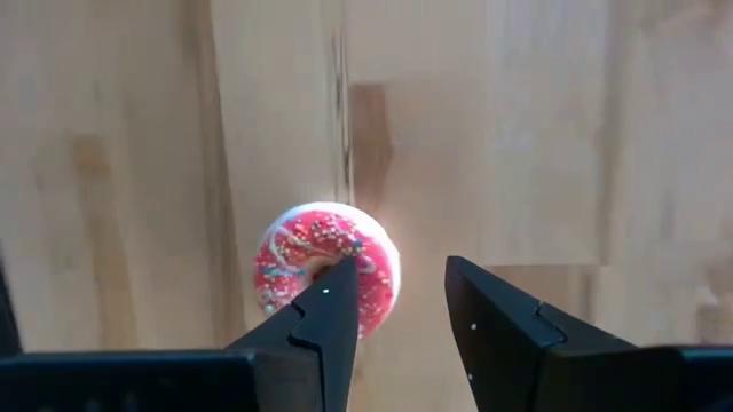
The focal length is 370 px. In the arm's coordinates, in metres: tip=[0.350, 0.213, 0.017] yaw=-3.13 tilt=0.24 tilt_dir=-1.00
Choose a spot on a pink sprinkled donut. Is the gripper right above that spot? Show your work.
Pink sprinkled donut: at (306, 258)
Spot straight below the gripper: (410, 254)
Offset right in the image ≈ -0.029 m
Offset up in the image ≈ 0.004 m
Image right, in the arm's axes = (cos(yaw), sin(yaw)) = (cos(-3.13), sin(-3.13)) = (-1.000, -0.012)
Image up, in the arm's axes = (-sin(yaw), cos(yaw)) = (0.012, -1.000)
Move = offset right * image right + offset up * image up = -0.029 * (-1.000, -0.012) + 0.004 * (0.012, -1.000) = (0.029, -0.004) m
Target = tip + move = (0.350, 0.213) + (0.029, -0.004) = (0.379, 0.209) m
Distance to move = sqrt(0.029^2 + (-0.004)^2) = 0.029 m
Lined up (within 0.02 m)? 0.029 >= 0.02, so no
